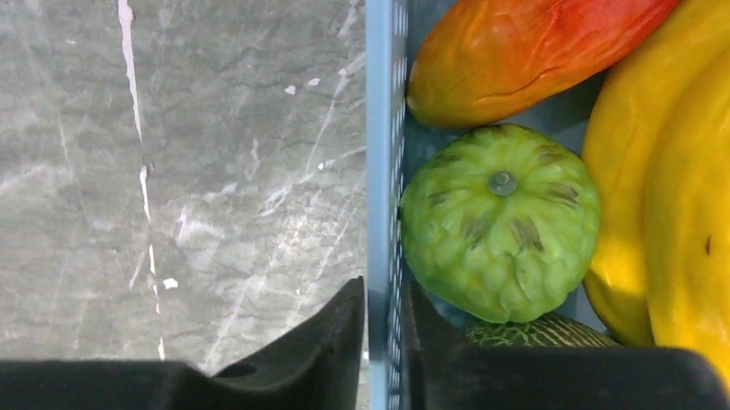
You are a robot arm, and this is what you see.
Question: Suppose the picture is rotated 270 degrees clockwise. Is the ribbed bright-green ball then in the bottom or top half?
Answer: Top.

Question: Would the ribbed bright-green ball be cut away before the middle if you cropped the photo bit by bit from its left side?
Answer: No.

